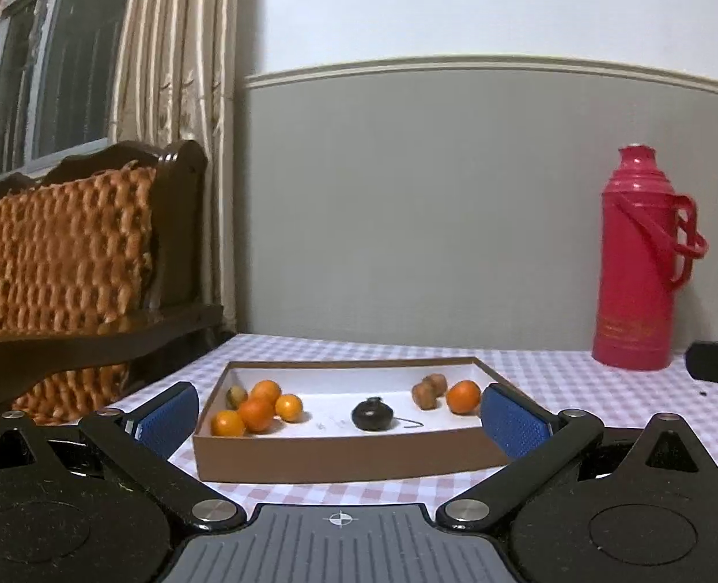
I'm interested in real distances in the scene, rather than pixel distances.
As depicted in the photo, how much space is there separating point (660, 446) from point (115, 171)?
3.066ft

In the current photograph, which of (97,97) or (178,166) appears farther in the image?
(97,97)

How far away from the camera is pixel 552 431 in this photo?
0.095m

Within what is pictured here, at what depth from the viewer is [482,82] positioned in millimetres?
740

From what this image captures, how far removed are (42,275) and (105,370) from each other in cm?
31.3

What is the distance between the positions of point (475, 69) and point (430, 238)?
348 mm

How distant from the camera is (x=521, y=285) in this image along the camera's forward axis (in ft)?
2.537

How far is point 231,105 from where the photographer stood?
2.674 ft

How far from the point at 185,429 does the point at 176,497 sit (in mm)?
63

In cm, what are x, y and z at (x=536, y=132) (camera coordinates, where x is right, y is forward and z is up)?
(33.8, 72.9, 29.9)

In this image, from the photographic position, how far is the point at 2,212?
86.0 cm

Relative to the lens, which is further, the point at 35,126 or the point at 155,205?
the point at 35,126

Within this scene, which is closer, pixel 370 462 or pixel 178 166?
pixel 370 462

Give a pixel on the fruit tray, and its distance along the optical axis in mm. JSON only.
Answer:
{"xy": [342, 458], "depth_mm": 344}

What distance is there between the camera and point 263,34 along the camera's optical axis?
2.779 feet

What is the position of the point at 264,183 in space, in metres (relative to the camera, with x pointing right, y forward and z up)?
(-0.197, 0.867, 0.226)

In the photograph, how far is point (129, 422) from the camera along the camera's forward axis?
92 millimetres

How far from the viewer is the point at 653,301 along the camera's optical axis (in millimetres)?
574
